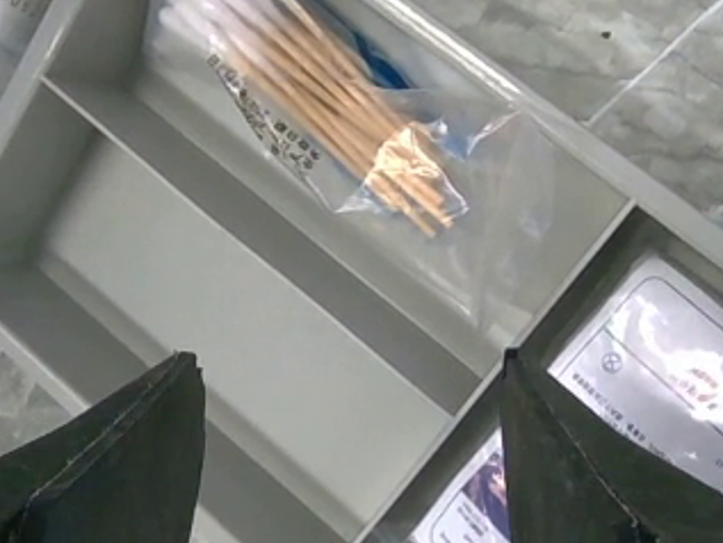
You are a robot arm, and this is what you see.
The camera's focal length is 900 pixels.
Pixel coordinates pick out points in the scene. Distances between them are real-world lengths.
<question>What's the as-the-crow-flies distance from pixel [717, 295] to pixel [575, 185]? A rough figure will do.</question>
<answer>~0.05 meters.</answer>
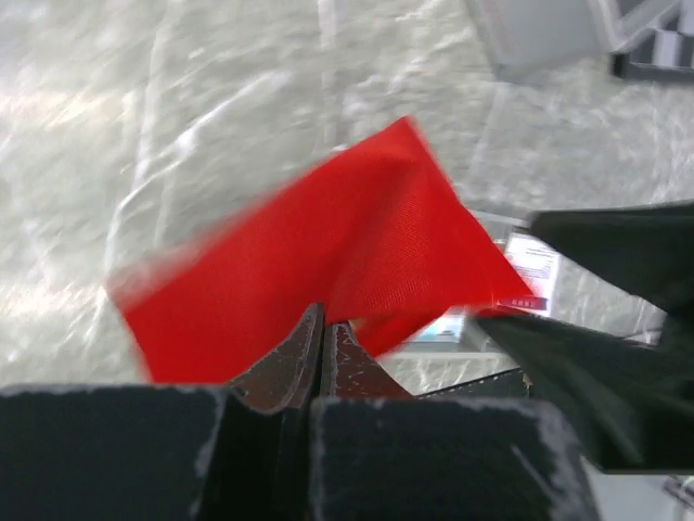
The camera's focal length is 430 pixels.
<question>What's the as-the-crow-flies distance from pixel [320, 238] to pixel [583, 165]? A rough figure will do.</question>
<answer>~0.43 meters.</answer>
